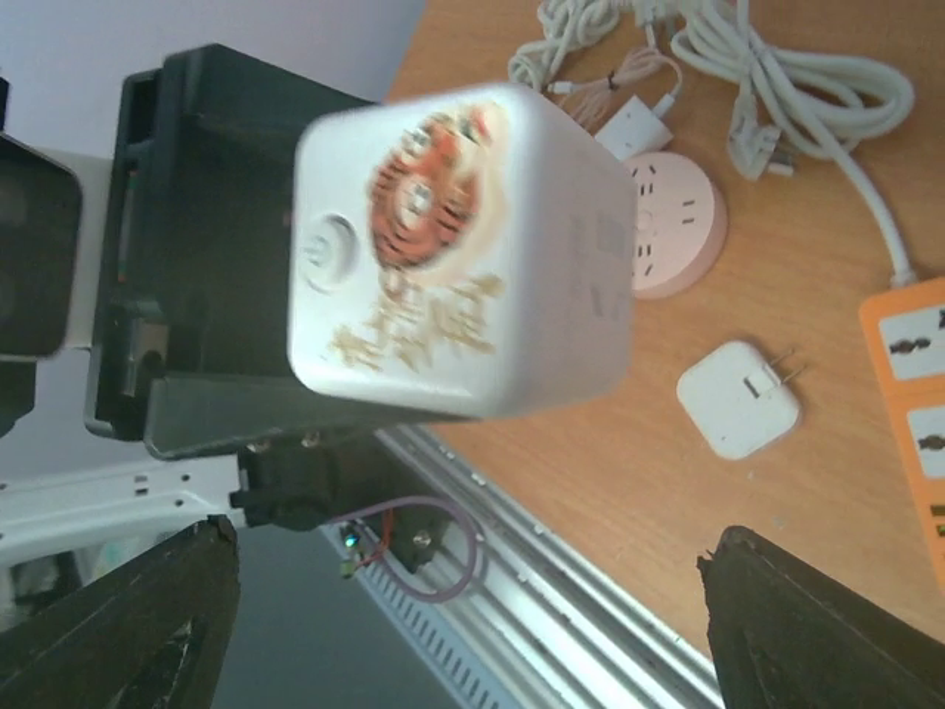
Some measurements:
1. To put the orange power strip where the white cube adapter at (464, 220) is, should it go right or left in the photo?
left
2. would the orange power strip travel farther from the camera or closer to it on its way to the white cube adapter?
closer
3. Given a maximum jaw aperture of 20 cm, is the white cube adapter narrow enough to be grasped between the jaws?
yes
